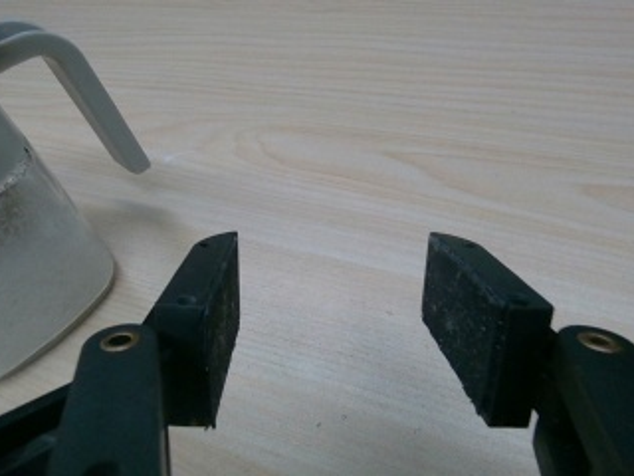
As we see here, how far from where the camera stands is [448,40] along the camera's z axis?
0.927 feet

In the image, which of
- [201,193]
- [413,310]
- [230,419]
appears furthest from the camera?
[201,193]

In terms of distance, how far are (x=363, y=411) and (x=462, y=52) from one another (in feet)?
0.75

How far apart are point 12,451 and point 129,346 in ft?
0.07

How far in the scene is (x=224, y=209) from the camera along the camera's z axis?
20.3cm

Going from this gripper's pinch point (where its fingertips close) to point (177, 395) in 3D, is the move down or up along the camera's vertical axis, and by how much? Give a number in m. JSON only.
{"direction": "down", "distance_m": 0.021}

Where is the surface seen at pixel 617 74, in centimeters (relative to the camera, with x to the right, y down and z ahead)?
(16.4, -9.0, 24.2)

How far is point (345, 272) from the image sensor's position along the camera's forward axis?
174mm

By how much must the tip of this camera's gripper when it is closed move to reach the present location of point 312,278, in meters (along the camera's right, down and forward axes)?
(-0.006, 0.010, 0.061)

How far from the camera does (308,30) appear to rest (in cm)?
31.1

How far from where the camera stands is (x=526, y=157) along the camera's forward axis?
20.7 centimetres

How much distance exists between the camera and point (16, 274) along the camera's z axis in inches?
5.50

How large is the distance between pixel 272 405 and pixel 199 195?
0.365 feet

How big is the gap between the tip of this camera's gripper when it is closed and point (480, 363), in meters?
0.05

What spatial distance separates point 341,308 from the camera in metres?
0.16

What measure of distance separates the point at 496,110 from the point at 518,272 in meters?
0.10

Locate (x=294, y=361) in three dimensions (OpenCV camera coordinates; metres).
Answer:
(-0.008, 0.044, 0.152)

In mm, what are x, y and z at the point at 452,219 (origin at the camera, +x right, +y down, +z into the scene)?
(58, -8, 187)

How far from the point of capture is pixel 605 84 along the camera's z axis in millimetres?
237

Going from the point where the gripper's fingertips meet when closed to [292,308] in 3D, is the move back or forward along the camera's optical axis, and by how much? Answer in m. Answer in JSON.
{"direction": "forward", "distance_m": 0.053}

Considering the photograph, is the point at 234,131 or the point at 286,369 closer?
the point at 286,369

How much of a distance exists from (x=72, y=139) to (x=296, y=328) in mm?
193

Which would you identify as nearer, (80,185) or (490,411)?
(490,411)

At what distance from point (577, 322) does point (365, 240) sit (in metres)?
0.08

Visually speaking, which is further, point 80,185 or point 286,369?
point 80,185

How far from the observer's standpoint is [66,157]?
24.2 centimetres

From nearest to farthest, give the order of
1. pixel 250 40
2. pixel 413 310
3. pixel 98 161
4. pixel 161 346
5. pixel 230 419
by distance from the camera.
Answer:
1. pixel 161 346
2. pixel 230 419
3. pixel 413 310
4. pixel 98 161
5. pixel 250 40
